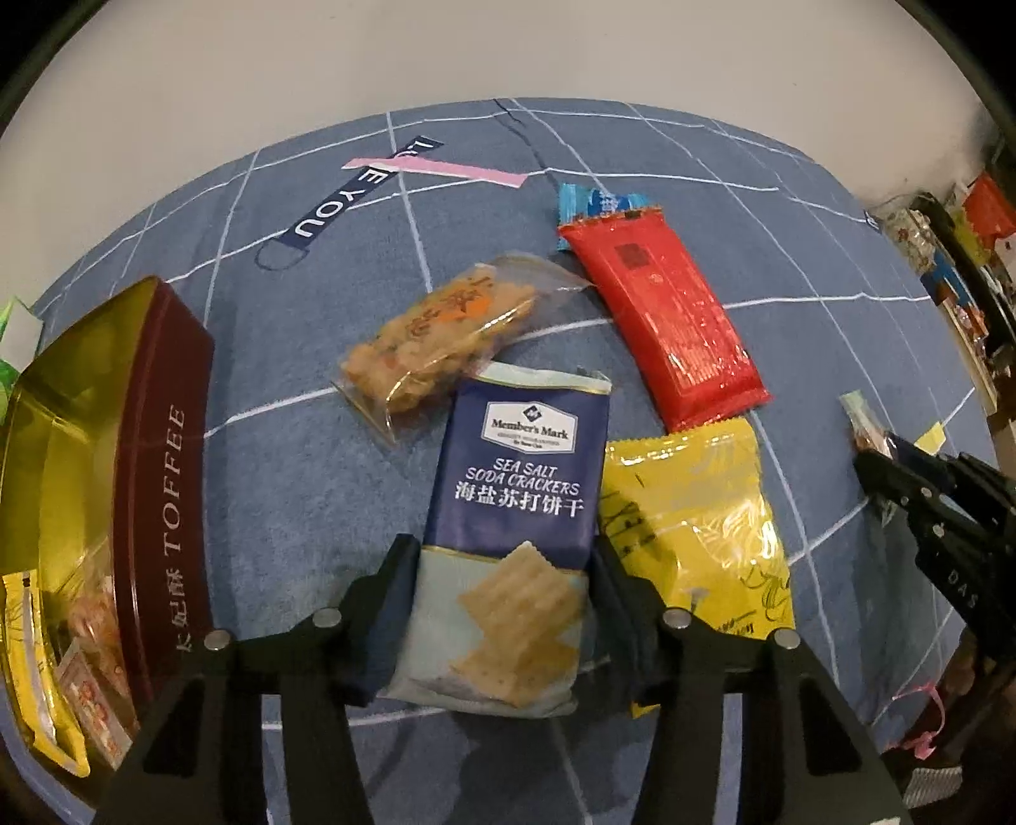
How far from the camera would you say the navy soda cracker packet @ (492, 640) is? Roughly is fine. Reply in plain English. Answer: Depth: 4 inches.
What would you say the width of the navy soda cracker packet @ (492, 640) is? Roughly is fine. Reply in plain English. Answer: Roughly 2 inches.
